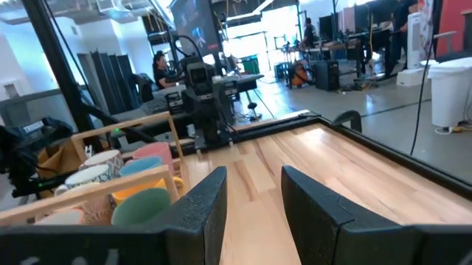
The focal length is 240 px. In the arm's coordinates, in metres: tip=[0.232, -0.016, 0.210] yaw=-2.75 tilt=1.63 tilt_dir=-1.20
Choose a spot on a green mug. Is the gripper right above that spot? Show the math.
Green mug: pixel (141, 206)
Going straight down, the gripper lands: below the image
Offset right in the image: about -0.186 m
Offset up in the image: about 0.230 m
Image right, in the arm's axes = (cos(yaw), sin(yaw)) = (cos(-2.75), sin(-2.75)) = (-0.924, -0.382)
Image up, in the arm's axes = (-sin(yaw), cos(yaw)) = (0.382, -0.924)
Move = offset right * image right + offset up * image up = -0.186 * (-0.924, -0.382) + 0.230 * (0.382, -0.924) = (0.260, -0.141) m
New position = tip + move = (0.232, -0.016) + (0.260, -0.141) = (0.492, -0.157) m
Distance to move = sqrt(0.260^2 + (-0.141)^2) = 0.296 m
Lined up (within 0.02 m)? 0.296 >= 0.02, so no
